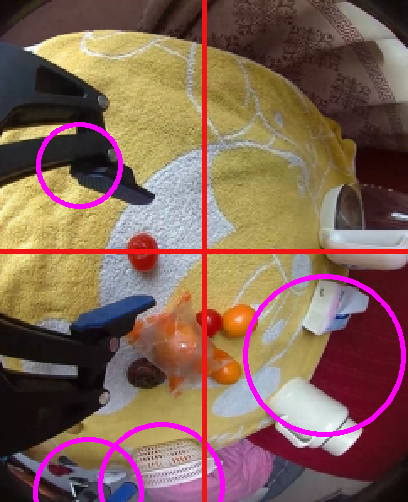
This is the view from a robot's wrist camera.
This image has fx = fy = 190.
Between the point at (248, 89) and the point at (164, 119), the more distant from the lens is the point at (248, 89).
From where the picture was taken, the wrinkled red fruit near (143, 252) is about 14.2 centimetres away.
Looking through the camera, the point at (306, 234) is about 25.3 centimetres away.
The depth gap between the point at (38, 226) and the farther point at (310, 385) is 19.5 centimetres.
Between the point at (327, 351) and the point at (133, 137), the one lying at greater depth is the point at (327, 351).
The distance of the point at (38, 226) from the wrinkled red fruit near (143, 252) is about 9.5 centimetres.
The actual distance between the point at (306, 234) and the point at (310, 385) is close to 35.4 centimetres.
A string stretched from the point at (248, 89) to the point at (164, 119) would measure 12.4 centimetres.
